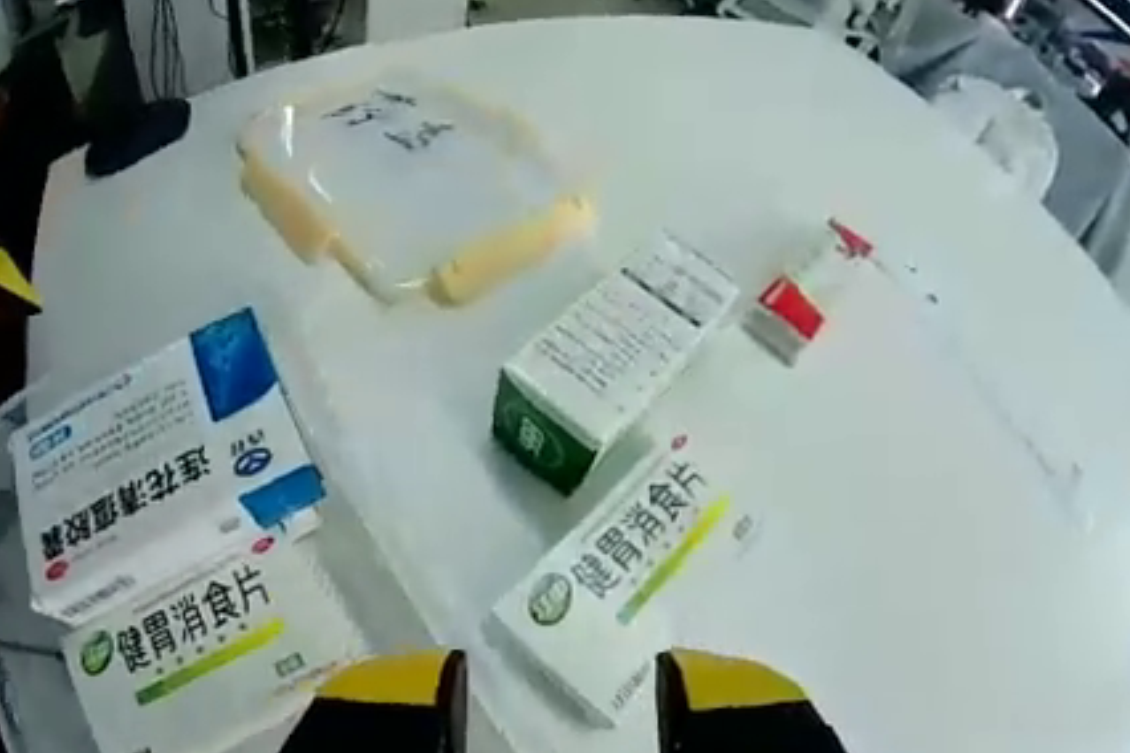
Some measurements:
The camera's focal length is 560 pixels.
Operator: What does the box located at [616, 348] measure across? No need to be exact.
Robot: 50 mm
Operator: What distance separates the box located at [616, 348] from the camera? No need to be exact.
Robot: It's about 224 mm away.
